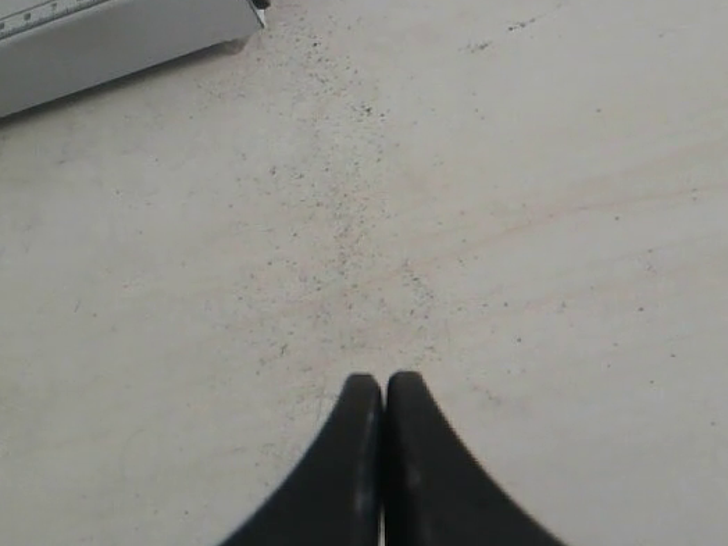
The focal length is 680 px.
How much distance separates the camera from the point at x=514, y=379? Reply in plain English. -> The z-distance from the camera to the point at x=514, y=379 is 18.3 cm.
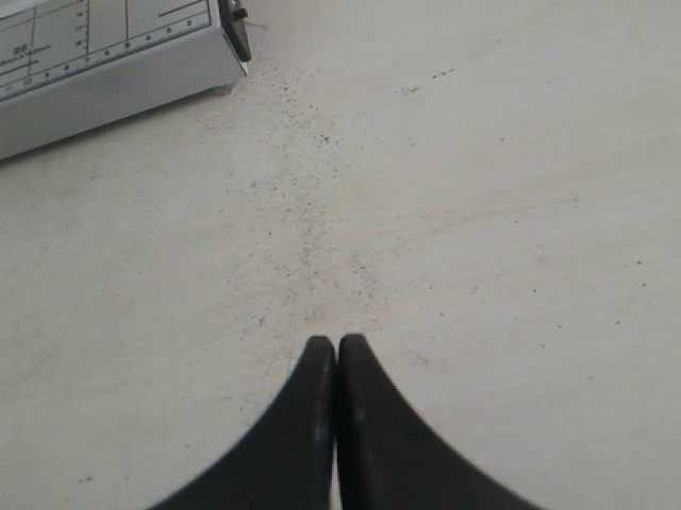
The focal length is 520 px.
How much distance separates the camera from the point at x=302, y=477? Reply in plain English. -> The z-distance from the camera to the point at x=302, y=477 is 6.6 cm.
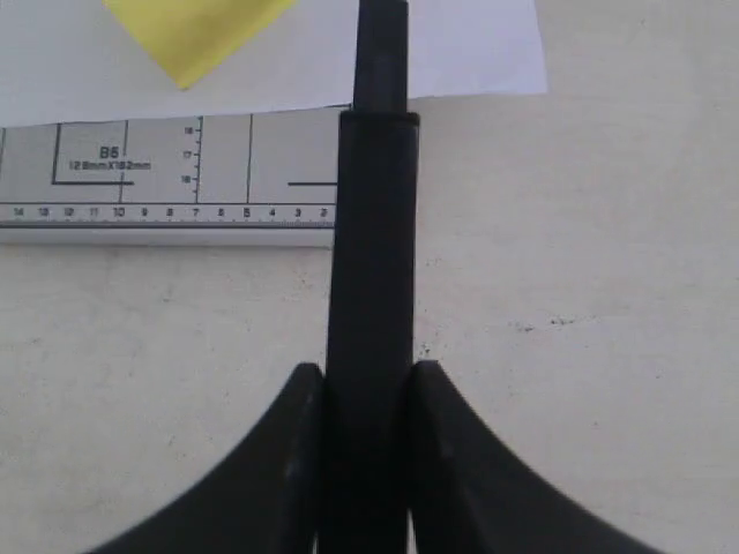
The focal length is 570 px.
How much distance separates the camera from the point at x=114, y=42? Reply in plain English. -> The z-distance from the camera to the point at x=114, y=42 is 23.2 cm.
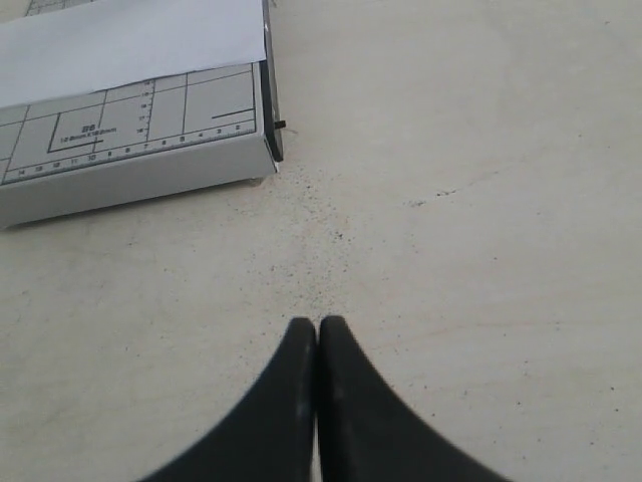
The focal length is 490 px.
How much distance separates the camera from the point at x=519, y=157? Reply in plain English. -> The z-distance from the camera to the point at x=519, y=157 is 26.0 cm.
